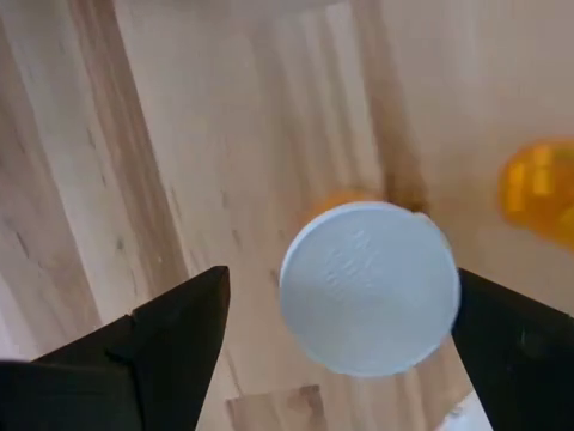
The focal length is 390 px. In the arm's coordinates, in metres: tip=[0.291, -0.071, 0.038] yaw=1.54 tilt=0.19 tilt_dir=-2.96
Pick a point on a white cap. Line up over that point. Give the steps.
White cap: pixel (368, 275)
Spot straight below the gripper: (344, 286)
Offset right in the picture ≈ 0.004 m
Offset up in the picture ≈ 0.009 m
Picture right, in the arm's axes = (cos(yaw), sin(yaw)) = (cos(1.54), sin(1.54)) = (0.031, 1.000)
Picture up, in the arm's axes = (-sin(yaw), cos(yaw)) = (-1.000, 0.031)
Move = offset right × picture right + offset up × picture up = 0.004 × (0.031, 1.000) + 0.009 × (-1.000, 0.031) = (-0.009, 0.004) m
Target = tip + move = (0.291, -0.071) + (-0.009, 0.004) = (0.282, -0.067) m
Length of the move = √((-0.009)² + 0.004²) = 0.010 m
Lined up before moving (within 0.02 m)? 0.010 < 0.02, so yes
